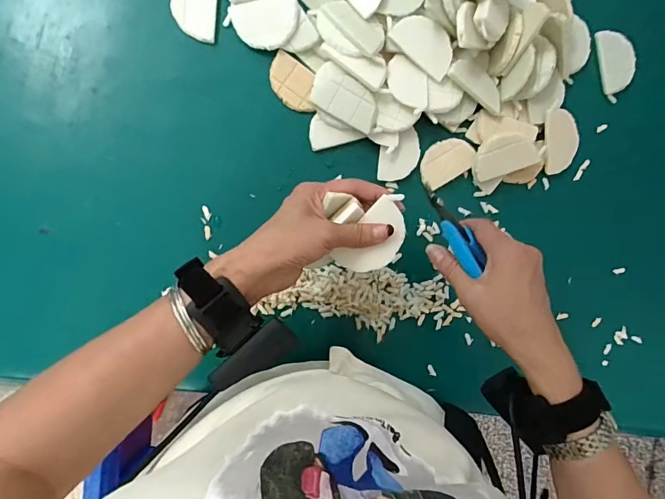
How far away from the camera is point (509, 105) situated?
0.46 metres

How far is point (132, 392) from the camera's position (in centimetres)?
29.1

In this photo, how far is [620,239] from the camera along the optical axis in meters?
0.47

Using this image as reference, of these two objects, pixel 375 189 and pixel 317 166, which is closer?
pixel 375 189

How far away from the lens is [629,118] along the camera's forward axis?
0.46 m

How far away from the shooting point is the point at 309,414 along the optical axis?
0.844 ft

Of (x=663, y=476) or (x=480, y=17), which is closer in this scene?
(x=480, y=17)

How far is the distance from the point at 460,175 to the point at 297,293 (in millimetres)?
224

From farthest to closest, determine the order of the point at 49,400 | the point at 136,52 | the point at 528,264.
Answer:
the point at 136,52, the point at 528,264, the point at 49,400

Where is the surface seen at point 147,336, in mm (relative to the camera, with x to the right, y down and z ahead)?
(-125, 61, 297)

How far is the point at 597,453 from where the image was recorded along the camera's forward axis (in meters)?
0.27

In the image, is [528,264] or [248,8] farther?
[248,8]

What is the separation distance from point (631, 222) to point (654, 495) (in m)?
1.25

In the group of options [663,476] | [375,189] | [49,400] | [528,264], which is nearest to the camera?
[49,400]

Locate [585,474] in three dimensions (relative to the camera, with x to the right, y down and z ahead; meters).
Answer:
(0.180, 0.160, 0.274)

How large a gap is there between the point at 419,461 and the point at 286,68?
1.276 ft

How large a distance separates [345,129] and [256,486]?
0.36 meters

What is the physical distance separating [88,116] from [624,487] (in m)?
0.55

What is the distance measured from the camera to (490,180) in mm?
450

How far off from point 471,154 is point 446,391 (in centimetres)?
26.9

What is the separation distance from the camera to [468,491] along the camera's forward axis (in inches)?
8.31

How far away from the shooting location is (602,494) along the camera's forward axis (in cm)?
26.3

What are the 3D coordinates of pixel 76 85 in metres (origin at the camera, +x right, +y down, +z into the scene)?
(-0.248, -0.159, 0.442)
